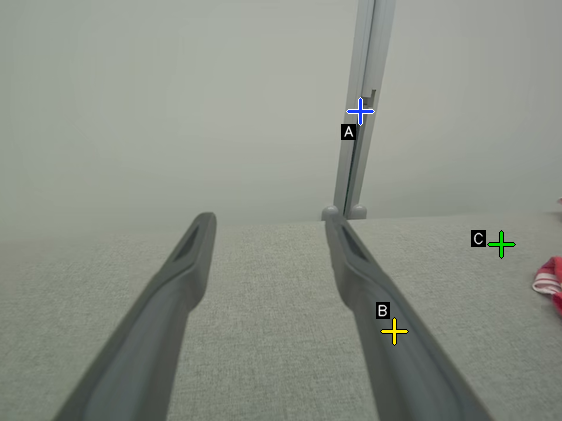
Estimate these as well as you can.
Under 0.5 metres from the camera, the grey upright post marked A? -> No
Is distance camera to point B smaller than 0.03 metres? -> No
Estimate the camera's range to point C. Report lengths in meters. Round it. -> 0.34
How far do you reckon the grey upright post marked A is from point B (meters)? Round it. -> 0.63
